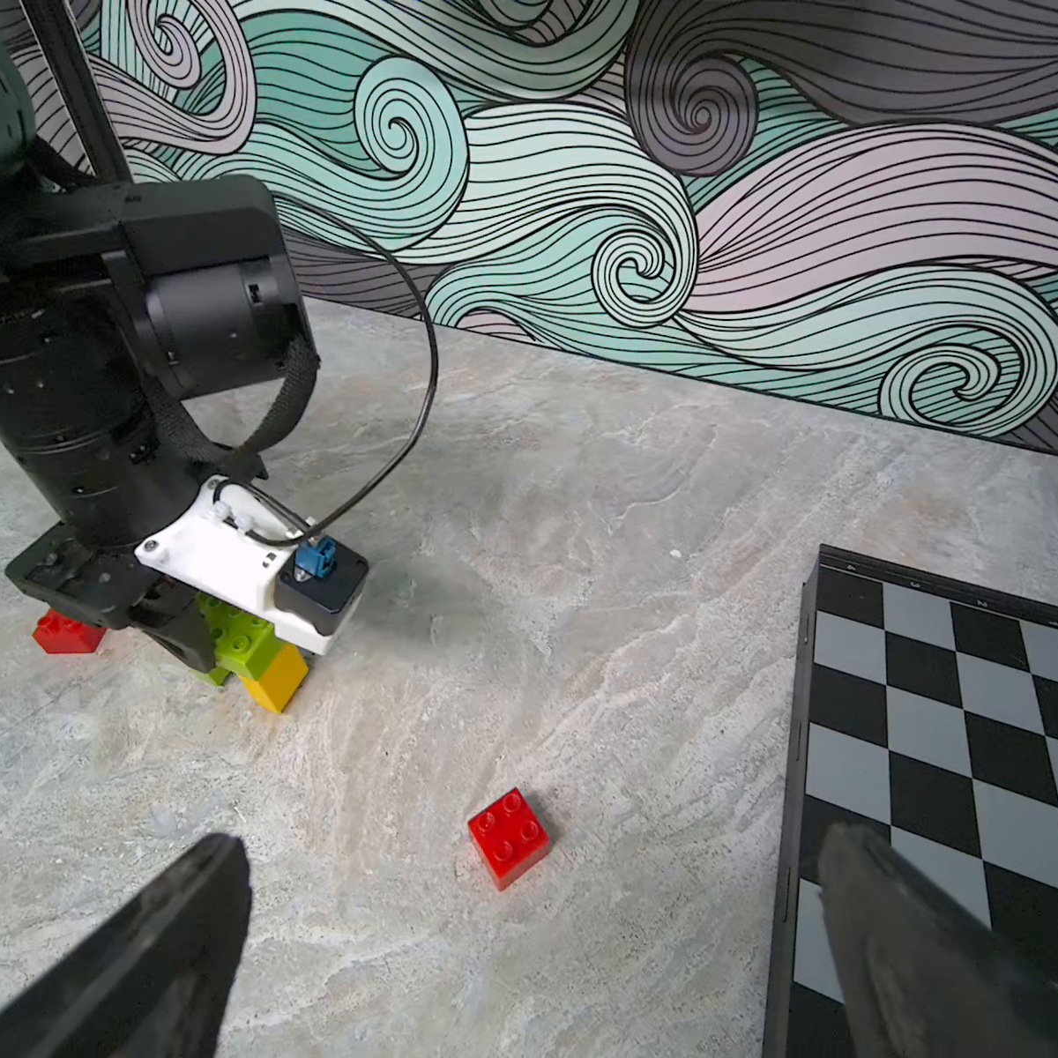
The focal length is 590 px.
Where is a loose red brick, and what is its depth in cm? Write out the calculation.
Position in the image: (509, 836)
Opposite edges: (484, 855), (538, 818)
Size in pixels = sqrt((538 - 484)^2 + (855 - 818)^2) = 65 px
Physical size ≈ 3.1 cm
Distance = focal length * physical size / size in pixels = 590 * 3.1 / 65 = 28.1 cm
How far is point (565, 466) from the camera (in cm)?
53.4
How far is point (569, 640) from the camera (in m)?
0.409
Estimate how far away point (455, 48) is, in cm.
59.0
